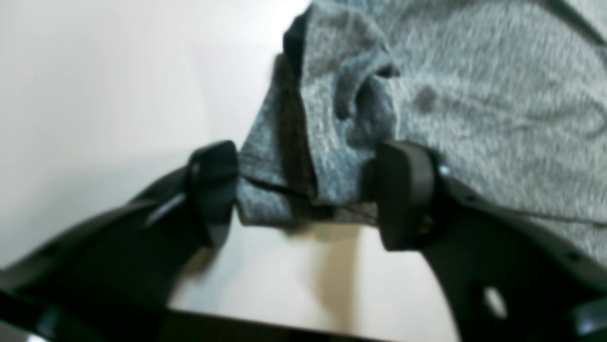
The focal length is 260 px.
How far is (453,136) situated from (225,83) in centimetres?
14.0

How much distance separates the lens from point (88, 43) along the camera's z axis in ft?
0.413

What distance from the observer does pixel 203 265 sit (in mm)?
131

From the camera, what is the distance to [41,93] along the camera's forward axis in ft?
0.395

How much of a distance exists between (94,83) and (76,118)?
0.063ft

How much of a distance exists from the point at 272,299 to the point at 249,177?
0.220ft

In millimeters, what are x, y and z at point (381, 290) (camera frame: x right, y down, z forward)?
(42, 68, 149)

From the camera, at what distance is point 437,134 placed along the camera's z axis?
0.159 meters

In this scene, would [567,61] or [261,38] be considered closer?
[261,38]

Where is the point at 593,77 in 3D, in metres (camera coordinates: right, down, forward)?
(0.243, -0.082, 0.214)

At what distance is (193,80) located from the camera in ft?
0.450

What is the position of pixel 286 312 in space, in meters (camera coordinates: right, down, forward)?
(-0.012, 0.074, 0.137)

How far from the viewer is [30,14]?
0.120m

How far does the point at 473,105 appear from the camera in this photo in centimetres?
16.7

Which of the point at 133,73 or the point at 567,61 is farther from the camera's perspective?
the point at 567,61

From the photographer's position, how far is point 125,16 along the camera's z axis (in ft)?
0.427

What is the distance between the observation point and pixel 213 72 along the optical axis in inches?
5.50

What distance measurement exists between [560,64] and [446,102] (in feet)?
0.446

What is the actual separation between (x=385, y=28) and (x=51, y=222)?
0.205 meters

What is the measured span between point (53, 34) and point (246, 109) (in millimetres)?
98

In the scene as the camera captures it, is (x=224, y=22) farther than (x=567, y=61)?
No
